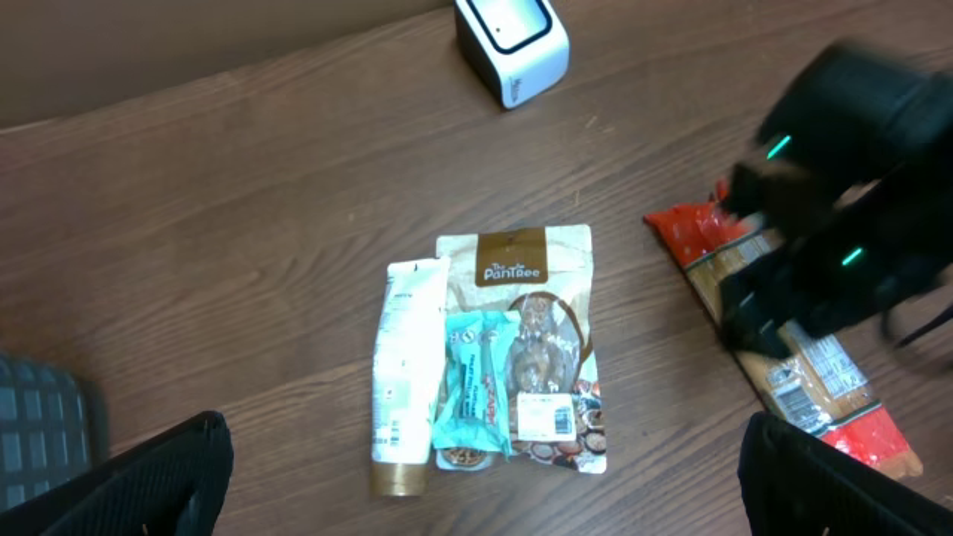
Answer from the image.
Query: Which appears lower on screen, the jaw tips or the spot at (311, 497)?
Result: the spot at (311, 497)
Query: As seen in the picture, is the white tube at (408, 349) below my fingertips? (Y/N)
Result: N
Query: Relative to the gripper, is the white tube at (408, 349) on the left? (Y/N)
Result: Y
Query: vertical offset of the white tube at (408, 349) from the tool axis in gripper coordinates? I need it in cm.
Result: down: 19 centimeters
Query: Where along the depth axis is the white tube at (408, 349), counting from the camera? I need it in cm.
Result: 45 centimeters
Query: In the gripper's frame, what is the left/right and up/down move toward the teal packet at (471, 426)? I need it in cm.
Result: left: 1 centimeter, down: 24 centimeters
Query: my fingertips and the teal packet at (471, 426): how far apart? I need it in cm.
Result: 34 centimeters
